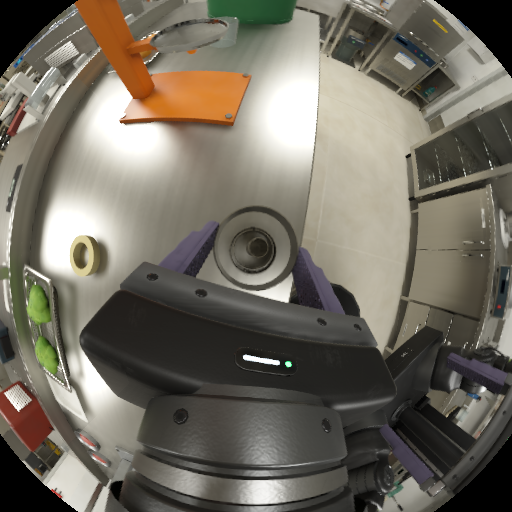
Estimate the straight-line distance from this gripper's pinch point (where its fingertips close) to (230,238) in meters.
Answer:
0.12

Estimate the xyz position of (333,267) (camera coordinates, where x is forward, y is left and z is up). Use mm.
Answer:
(1255, -550, -82)

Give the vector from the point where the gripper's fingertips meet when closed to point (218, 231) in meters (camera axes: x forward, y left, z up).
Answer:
(-0.015, 0.035, 0.012)

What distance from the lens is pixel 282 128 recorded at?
296 millimetres

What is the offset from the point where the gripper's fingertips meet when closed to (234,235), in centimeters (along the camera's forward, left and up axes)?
(10.8, 3.4, 2.2)

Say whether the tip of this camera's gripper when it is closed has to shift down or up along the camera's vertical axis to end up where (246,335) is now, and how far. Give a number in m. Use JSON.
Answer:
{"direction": "down", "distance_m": 0.036}

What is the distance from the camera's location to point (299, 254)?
172 mm

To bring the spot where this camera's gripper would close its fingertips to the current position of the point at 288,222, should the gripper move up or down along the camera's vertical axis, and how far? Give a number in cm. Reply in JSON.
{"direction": "up", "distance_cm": 2.1}

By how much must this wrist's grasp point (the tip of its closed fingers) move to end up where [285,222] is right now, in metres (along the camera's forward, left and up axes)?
(-0.004, -0.029, 0.022)

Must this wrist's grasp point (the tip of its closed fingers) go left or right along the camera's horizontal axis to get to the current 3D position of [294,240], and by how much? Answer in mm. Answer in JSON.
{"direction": "right", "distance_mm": 38}

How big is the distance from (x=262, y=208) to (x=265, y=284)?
76 millimetres

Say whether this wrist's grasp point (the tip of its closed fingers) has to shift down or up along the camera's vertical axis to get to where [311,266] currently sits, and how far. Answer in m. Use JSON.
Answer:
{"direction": "down", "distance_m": 0.019}

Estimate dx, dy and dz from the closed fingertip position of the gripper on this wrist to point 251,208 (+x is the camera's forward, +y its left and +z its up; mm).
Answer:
(-8, 5, 35)

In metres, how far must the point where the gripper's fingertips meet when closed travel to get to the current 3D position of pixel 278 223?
0.13

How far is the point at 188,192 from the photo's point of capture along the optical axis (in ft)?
0.93

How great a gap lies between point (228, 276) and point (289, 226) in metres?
0.08

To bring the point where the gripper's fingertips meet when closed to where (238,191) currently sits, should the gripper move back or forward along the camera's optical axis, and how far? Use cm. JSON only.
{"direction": "forward", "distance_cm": 10.7}

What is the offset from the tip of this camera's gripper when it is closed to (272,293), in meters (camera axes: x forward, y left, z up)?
(0.116, -0.027, -0.072)

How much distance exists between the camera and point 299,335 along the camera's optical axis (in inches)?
2.45

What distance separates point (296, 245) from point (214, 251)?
0.255ft
